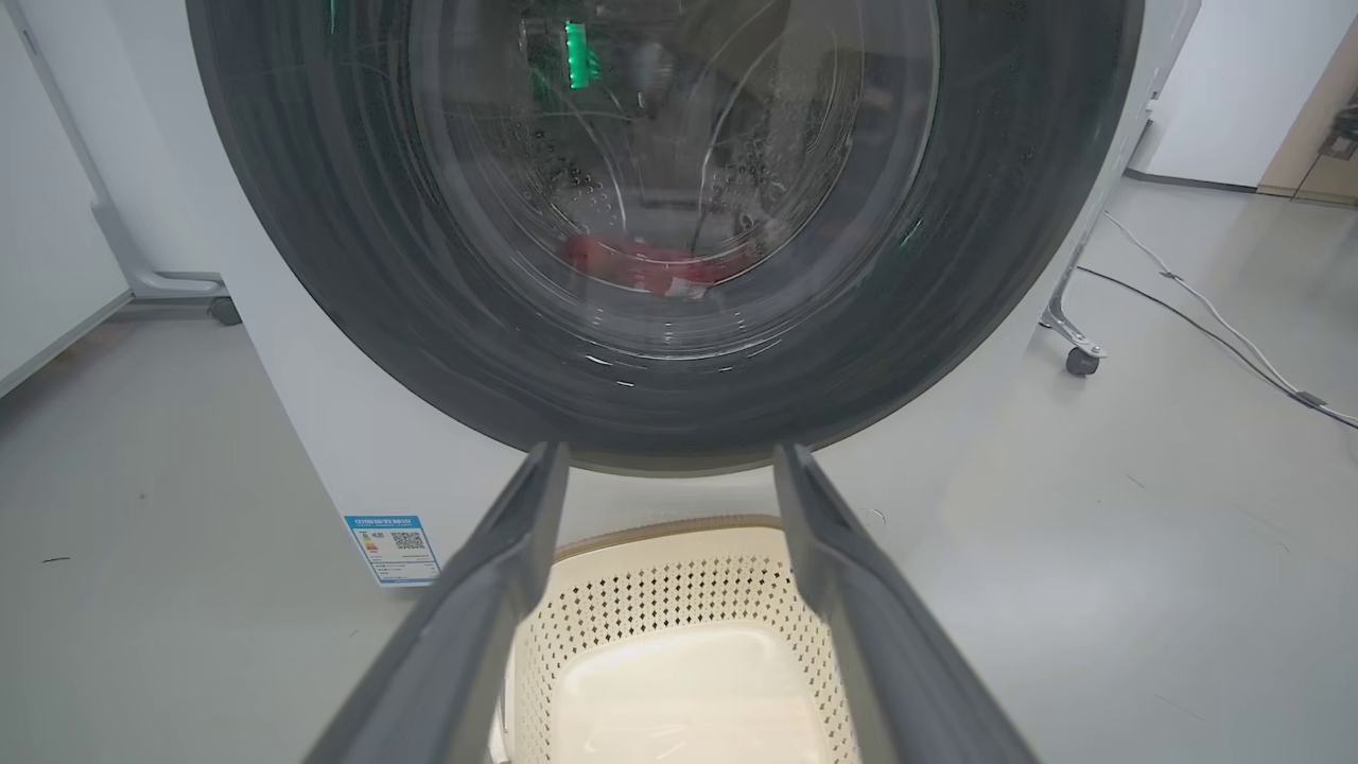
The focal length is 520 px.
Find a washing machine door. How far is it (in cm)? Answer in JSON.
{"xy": [317, 266], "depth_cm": 27.4}
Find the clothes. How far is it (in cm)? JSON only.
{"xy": [637, 263], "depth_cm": 40.9}
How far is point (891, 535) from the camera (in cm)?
51.1
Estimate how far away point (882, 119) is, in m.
0.310
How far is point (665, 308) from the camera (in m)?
0.397
